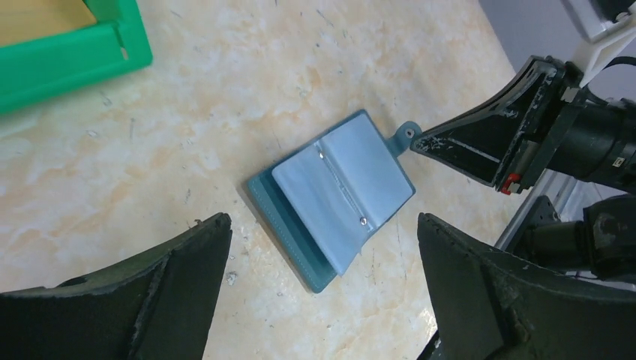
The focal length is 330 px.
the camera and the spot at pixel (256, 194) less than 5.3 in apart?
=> no
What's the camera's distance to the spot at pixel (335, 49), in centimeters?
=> approx. 33.8 cm
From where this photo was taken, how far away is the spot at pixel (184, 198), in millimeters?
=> approx. 223 mm
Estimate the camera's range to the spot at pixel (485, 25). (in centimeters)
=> approx. 55.0 cm
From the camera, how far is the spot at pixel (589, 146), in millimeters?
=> approx. 229 mm
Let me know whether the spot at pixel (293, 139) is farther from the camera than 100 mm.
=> yes
